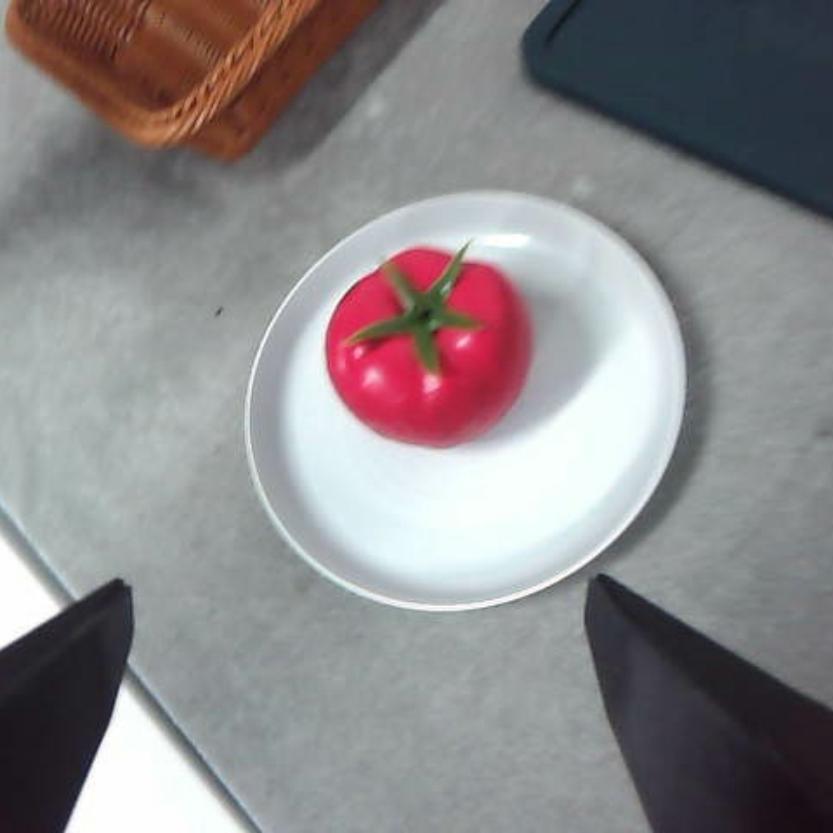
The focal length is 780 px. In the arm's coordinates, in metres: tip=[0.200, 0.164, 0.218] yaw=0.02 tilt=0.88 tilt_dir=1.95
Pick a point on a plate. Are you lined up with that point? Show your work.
Plate: pixel (481, 521)
Going straight down, the gripper lands at: (563, 704)
Gap right in the picture ≈ -0.025 m
Gap up in the picture ≈ 0.069 m
Picture right, in the arm's axes = (cos(yaw), sin(yaw)) = (cos(0.02), sin(0.02)) = (1.000, 0.020)
Picture up, in the arm's axes = (-sin(yaw), cos(yaw)) = (-0.020, 1.000)
Move = gap right × picture right + gap up × picture up = -0.025 × (1.000, 0.020) + 0.069 × (-0.020, 1.000) = (-0.026, 0.069) m
Goal = tip + move = (0.200, 0.164) + (-0.026, 0.069) = (0.174, 0.233) m
Length of the move = √((-0.026)² + 0.069²) = 0.074 m
Lined up (within 0.02 m)? 0.074 ≥ 0.02, so no
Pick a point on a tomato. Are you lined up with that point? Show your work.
Tomato: pixel (427, 337)
Going straight down, the gripper lands at: (563, 704)
Gap right in the picture ≈ -0.026 m
Gap up in the picture ≈ 0.120 m
Picture right, in the arm's axes = (cos(yaw), sin(yaw)) = (cos(0.02), sin(0.02)) = (1.000, 0.020)
Picture up, in the arm's axes = (-sin(yaw), cos(yaw)) = (-0.020, 1.000)
Move = gap right × picture right + gap up × picture up = -0.026 × (1.000, 0.020) + 0.120 × (-0.020, 1.000) = (-0.028, 0.119) m
Goal = tip + move = (0.200, 0.164) + (-0.028, 0.119) = (0.172, 0.283) m
Length of the move = √((-0.028)² + 0.119²) = 0.122 m
Lined up (within 0.02 m)? 0.122 ≥ 0.02, so no
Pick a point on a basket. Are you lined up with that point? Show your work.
Basket: pixel (219, 96)
Going straight down, the gripper lands at: (563, 704)
Gap right in the picture ≈ -0.123 m
Gap up in the picture ≈ 0.268 m
Picture right, in the arm's axes = (cos(yaw), sin(yaw)) = (cos(0.02), sin(0.02)) = (1.000, 0.020)
Picture up, in the arm's axes = (-sin(yaw), cos(yaw)) = (-0.020, 1.000)
Move = gap right × picture right + gap up × picture up = -0.123 × (1.000, 0.020) + 0.268 × (-0.020, 1.000) = (-0.128, 0.266) m
Goal = tip + move = (0.200, 0.164) + (-0.128, 0.266) = (0.072, 0.430) m
Length of the move = √((-0.128)² + 0.266²) = 0.295 m
Lined up (within 0.02 m)? 0.295 ≥ 0.02, so no
